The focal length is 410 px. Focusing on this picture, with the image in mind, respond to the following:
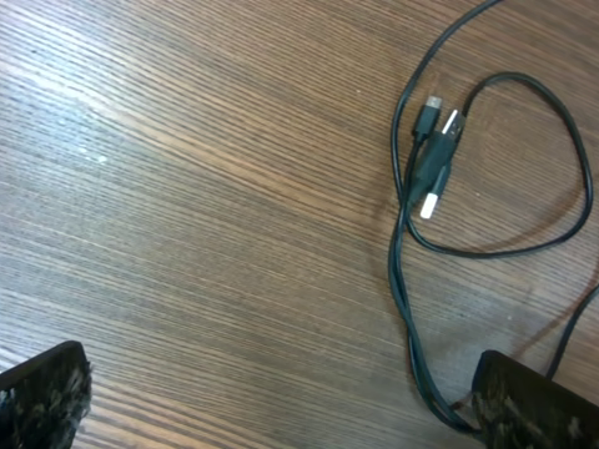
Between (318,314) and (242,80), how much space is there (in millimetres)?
130

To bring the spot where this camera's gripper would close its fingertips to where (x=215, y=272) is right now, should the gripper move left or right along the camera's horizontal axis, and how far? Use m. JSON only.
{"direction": "left", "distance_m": 0.040}

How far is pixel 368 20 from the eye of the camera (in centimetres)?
21.5

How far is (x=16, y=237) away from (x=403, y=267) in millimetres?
201

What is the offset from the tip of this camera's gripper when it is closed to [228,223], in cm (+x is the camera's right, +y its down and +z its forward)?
(-3.3, -3.4, 11.5)

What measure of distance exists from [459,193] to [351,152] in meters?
0.07

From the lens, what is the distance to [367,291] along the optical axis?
224mm

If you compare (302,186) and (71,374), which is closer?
(71,374)

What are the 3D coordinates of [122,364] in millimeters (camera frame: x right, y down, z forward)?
(-92, 73, 206)

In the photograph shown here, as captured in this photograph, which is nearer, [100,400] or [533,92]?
[100,400]

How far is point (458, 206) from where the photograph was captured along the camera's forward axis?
0.23 m

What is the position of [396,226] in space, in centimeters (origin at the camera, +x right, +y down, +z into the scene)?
(5.0, 0.1, 21.1)

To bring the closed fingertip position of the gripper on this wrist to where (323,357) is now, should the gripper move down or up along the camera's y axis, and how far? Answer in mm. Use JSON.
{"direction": "down", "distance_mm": 39}

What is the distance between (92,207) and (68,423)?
0.447ft

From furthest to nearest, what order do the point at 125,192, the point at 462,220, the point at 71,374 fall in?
the point at 462,220
the point at 125,192
the point at 71,374

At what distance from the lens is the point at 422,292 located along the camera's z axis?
22.9cm

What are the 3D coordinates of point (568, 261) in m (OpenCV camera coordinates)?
(0.158, 0.022, 0.241)

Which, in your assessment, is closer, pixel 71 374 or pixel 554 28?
pixel 71 374

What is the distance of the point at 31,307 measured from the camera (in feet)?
0.65

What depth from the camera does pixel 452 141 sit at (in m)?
0.21

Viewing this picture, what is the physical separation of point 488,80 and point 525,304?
5.13 inches

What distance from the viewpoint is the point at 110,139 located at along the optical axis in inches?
7.83

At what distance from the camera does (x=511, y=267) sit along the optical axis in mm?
236

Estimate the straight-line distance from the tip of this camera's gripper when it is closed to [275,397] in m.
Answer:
0.14

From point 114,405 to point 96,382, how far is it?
0.02m

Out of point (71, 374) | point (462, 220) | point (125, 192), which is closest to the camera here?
point (71, 374)

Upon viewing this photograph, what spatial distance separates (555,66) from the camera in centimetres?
23.3
